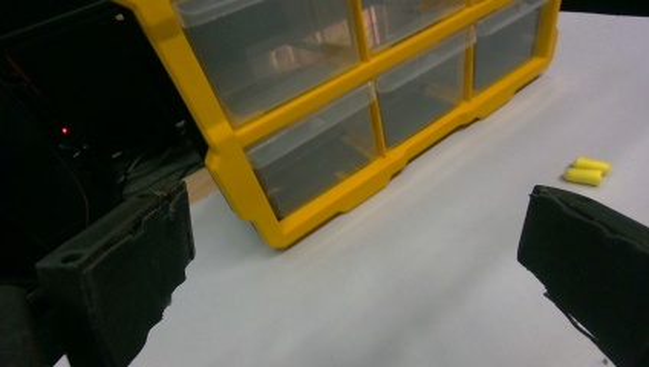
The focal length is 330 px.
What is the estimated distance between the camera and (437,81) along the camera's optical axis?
1.032 ft

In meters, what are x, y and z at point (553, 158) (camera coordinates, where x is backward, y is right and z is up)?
(-0.300, 0.208, 0.023)

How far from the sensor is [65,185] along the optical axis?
116.8cm

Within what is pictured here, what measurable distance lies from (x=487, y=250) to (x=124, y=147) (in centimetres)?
164.9

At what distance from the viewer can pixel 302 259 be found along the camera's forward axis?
11.19 inches

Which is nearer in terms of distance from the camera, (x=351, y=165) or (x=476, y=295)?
(x=476, y=295)

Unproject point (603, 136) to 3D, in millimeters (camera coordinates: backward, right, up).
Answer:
(-303, 257, 43)

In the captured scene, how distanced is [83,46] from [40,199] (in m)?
0.612

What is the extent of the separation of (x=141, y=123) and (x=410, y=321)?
1600 mm

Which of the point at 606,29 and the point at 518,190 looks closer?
the point at 518,190

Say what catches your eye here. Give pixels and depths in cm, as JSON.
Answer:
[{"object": "earplugs", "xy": [590, 172], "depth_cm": 26.6}, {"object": "organizer", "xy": [337, 115], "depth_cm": 25.6}]

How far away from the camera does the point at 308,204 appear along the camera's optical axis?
294 mm

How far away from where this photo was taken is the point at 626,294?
6.4 centimetres

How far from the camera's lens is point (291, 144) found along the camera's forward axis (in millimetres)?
244

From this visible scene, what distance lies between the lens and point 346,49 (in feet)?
0.809

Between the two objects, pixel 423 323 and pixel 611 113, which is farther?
pixel 611 113

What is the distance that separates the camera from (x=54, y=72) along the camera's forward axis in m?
1.294

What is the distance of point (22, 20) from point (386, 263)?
3.481 ft
